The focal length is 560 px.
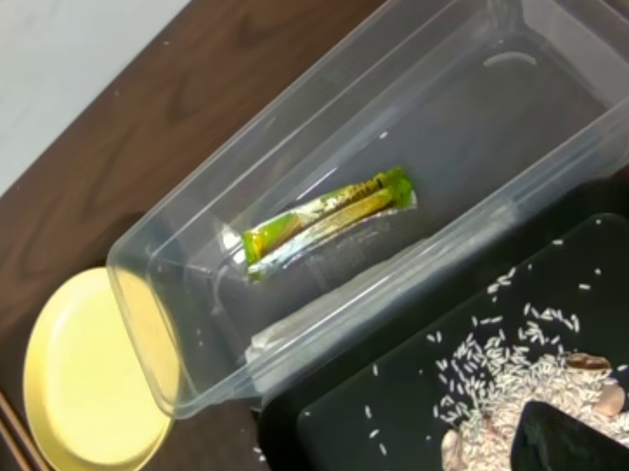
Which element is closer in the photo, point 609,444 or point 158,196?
point 609,444

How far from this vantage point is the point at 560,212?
0.355 meters

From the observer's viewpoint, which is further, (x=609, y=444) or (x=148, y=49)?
(x=148, y=49)

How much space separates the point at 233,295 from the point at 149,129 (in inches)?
7.65

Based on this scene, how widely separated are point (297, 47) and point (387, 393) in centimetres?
28.2

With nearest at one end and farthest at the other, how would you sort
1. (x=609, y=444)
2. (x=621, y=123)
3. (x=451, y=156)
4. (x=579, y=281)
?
(x=609, y=444)
(x=621, y=123)
(x=579, y=281)
(x=451, y=156)

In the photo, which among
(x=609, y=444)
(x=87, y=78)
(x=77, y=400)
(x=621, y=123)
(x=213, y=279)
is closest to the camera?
(x=609, y=444)

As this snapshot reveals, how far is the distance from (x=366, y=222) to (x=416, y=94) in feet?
0.309

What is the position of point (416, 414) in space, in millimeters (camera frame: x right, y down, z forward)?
(63, 114, 369)

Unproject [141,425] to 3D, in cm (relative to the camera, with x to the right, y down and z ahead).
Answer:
(-14.6, 16.1, 45.6)

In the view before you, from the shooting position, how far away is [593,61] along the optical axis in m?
0.337

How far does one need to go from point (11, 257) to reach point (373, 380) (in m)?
0.421

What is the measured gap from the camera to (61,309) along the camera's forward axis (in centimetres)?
50.9

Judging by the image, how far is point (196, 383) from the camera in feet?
1.136

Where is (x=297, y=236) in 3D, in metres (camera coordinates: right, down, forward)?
(-0.014, 0.001, 0.406)

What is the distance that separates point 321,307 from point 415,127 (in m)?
0.141

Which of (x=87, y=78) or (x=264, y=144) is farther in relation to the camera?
(x=87, y=78)

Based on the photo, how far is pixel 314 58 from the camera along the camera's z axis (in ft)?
1.509

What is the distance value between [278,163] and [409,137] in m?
0.093

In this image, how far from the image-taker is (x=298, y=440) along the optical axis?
39.7 centimetres

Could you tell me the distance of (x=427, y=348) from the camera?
0.375m

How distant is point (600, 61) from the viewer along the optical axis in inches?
12.80

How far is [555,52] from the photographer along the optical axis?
375 mm
